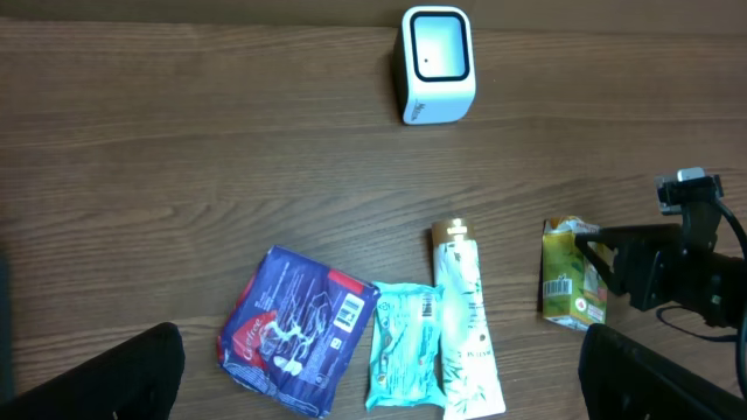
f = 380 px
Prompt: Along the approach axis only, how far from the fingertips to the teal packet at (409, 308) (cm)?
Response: 24.8

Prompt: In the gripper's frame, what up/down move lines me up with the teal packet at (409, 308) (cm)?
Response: 19.9 down

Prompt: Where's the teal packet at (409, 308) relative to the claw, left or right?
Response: right

